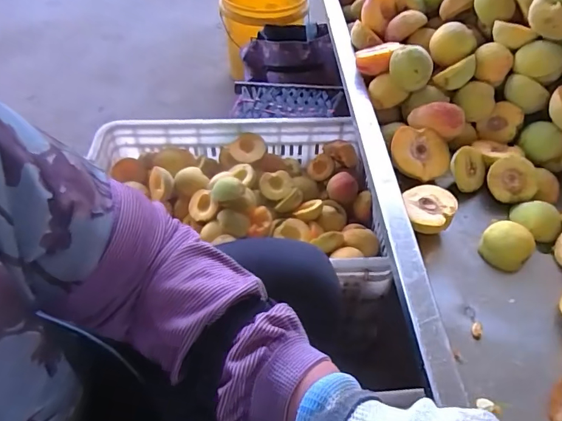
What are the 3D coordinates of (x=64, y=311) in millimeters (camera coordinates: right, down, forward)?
(-147, 68, 304)

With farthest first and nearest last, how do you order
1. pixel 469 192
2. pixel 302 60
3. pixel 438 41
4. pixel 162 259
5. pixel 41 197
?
pixel 302 60
pixel 438 41
pixel 469 192
pixel 162 259
pixel 41 197

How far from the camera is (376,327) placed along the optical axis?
2.416ft

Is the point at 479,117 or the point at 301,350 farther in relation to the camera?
the point at 479,117

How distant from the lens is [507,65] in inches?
24.38

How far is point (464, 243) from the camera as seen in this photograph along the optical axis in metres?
0.527

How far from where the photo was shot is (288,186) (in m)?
0.828

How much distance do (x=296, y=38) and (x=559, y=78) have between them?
2.214ft

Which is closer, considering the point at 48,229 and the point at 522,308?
the point at 48,229

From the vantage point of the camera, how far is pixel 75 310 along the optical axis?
0.309 metres

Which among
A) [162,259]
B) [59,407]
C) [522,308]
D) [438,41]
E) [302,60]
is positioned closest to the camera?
[59,407]

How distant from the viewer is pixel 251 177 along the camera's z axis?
2.711 feet

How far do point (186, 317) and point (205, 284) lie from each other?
28 millimetres

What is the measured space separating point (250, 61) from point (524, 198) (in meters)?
0.860

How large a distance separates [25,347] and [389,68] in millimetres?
549

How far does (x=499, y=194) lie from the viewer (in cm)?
55.6

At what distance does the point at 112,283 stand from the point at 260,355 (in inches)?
4.44

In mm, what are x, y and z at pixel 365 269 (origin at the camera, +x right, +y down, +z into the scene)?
(124, 87, 657)

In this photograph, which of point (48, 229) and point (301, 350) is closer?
point (48, 229)

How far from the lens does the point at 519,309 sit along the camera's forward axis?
0.462 meters

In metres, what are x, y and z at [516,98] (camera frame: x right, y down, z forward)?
(0.324, -0.153, 0.616)

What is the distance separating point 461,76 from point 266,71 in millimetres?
670

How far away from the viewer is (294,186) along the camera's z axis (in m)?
0.831
